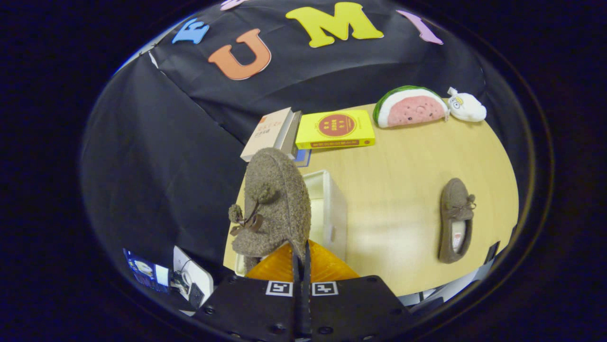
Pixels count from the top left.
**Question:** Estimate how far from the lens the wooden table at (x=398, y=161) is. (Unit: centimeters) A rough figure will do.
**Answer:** approx. 41cm

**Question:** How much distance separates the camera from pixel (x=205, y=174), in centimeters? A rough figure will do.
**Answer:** approx. 84cm

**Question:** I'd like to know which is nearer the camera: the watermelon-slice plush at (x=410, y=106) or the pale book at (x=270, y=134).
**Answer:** the watermelon-slice plush

